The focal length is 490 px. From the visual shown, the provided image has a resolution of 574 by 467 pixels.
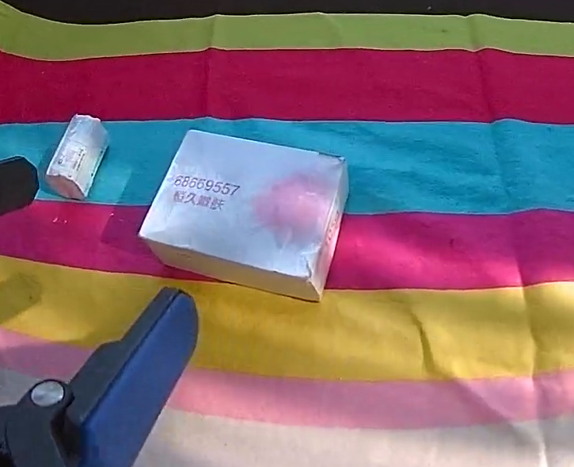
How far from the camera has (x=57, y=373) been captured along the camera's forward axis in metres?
0.234

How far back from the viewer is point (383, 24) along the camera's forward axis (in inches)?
12.67

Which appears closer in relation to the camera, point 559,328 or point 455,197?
point 559,328

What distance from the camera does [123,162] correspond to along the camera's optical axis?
293 millimetres

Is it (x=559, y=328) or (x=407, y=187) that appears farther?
(x=407, y=187)

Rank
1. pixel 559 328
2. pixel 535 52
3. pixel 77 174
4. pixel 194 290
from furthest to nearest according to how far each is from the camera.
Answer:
pixel 535 52
pixel 77 174
pixel 194 290
pixel 559 328

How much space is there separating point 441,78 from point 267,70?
115 mm

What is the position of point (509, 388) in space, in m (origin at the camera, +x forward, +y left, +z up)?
(0.197, -0.096, -0.074)

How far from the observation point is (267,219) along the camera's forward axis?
219 mm

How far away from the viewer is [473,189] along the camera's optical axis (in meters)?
0.247

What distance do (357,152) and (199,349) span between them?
0.137m

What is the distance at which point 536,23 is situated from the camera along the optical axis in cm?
30.4

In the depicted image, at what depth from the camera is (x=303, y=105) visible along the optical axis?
29.3 centimetres

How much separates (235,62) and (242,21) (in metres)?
0.048

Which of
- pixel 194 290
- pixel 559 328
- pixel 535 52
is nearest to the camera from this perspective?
pixel 559 328

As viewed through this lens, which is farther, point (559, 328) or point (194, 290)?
point (194, 290)

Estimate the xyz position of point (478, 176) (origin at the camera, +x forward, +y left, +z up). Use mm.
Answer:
(250, -104, 30)

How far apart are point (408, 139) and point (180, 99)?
0.152 m

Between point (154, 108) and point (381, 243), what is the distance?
176 mm

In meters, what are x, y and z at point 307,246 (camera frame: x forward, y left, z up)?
(0.210, -0.009, -0.006)

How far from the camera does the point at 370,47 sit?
0.311m

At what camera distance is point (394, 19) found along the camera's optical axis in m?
0.322

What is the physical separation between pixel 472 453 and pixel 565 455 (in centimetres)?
4.3
